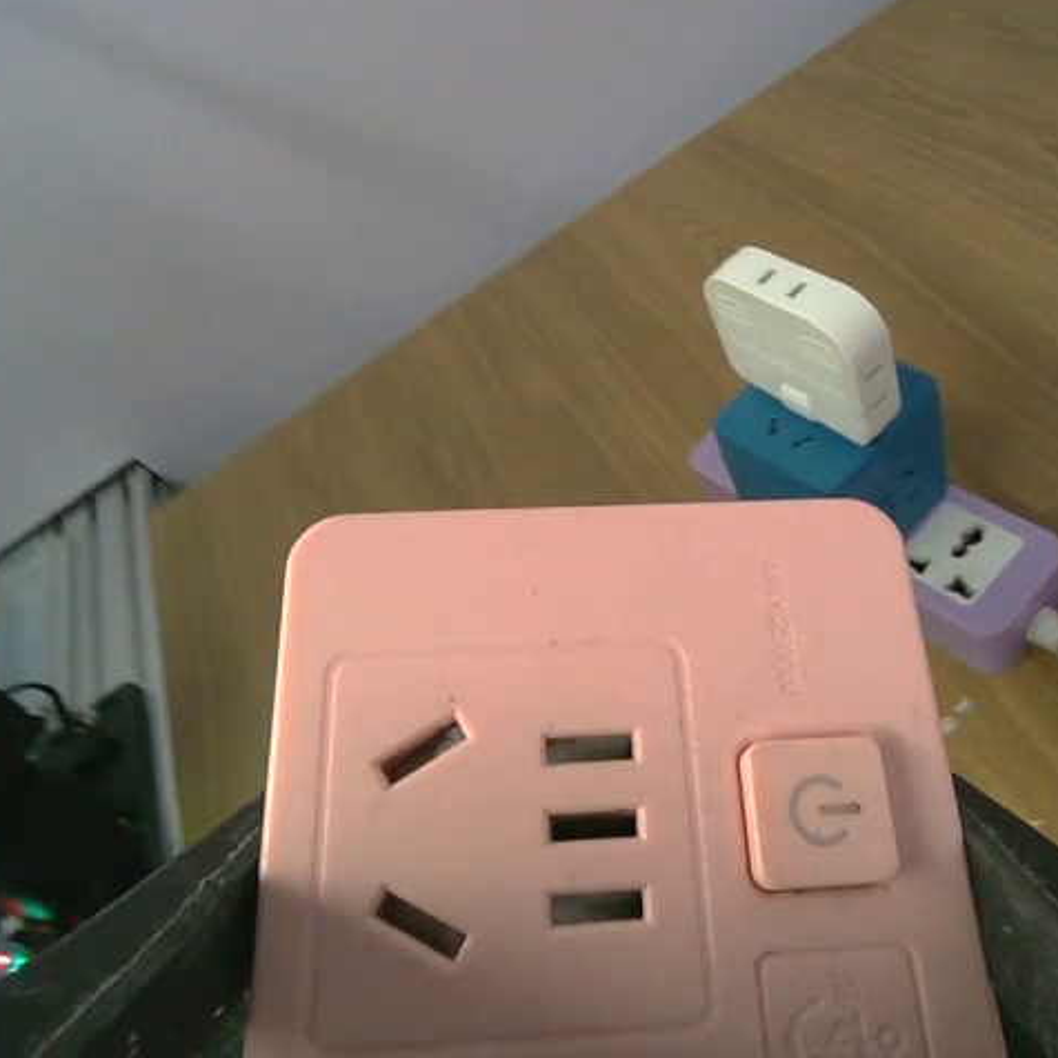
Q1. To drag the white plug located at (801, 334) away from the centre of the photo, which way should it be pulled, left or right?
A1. right

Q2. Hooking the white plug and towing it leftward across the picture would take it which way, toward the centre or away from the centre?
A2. toward the centre

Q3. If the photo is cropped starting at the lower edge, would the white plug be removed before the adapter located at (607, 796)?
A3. no

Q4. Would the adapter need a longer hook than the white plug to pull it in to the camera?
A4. no

